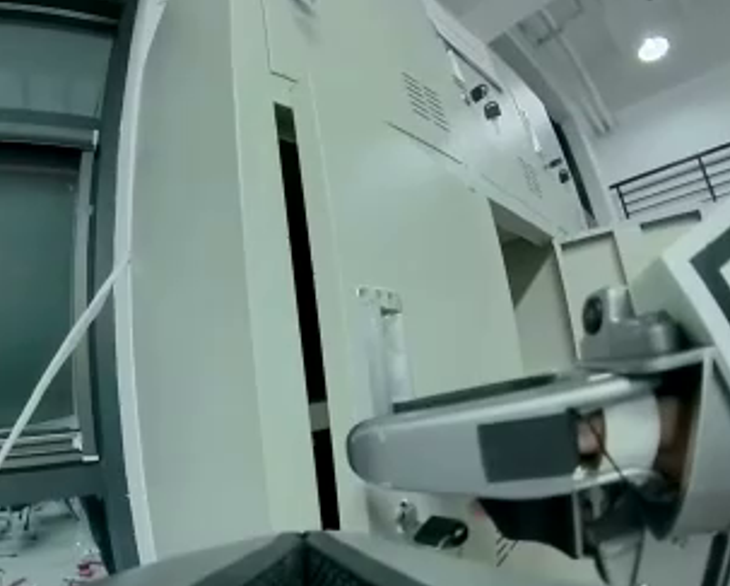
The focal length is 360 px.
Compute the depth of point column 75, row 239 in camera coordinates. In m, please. Somewhere near 0.684 m.
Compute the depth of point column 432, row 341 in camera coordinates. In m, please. Somewhere near 0.260 m.
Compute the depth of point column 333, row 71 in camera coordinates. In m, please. Somewhere near 0.299 m.
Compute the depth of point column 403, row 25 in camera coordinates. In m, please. Somewhere near 0.448 m.
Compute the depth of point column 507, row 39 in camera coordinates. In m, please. Somewhere near 3.899 m.
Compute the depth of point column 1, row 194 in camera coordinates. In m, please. Somewhere near 0.615 m.
